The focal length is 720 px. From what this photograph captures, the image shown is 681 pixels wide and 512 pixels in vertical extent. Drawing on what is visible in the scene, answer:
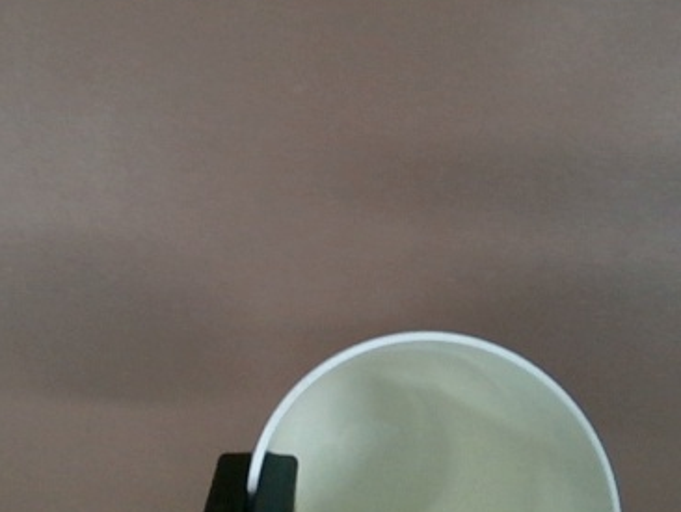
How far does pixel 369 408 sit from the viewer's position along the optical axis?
21.8 cm

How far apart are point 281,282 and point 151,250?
64 millimetres

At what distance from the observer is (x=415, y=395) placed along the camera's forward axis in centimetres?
21.5

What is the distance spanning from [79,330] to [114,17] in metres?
0.150

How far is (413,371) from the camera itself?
0.210m

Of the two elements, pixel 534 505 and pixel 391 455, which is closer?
pixel 534 505

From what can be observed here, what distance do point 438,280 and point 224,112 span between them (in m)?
0.130

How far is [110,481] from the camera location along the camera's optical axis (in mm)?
353

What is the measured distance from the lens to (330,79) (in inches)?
13.39

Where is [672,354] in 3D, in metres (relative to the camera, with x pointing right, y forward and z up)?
(0.164, 0.366, -0.049)

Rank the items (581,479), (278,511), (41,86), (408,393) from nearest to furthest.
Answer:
(278,511) → (581,479) → (408,393) → (41,86)

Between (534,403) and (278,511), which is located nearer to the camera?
(278,511)

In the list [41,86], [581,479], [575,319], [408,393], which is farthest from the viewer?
[575,319]

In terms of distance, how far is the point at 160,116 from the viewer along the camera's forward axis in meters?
0.336

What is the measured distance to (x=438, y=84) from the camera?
0.344 meters

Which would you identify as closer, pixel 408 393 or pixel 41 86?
pixel 408 393

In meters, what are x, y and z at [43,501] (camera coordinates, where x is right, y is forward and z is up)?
(-0.148, 0.351, -0.122)

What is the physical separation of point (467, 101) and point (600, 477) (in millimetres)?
223

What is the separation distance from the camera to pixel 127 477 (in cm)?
35.3

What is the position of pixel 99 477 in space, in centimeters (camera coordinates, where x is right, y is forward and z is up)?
(-12.0, 35.2, -11.0)

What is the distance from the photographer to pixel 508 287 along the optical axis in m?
0.357

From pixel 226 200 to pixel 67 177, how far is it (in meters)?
0.076

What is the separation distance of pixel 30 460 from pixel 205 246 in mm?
138
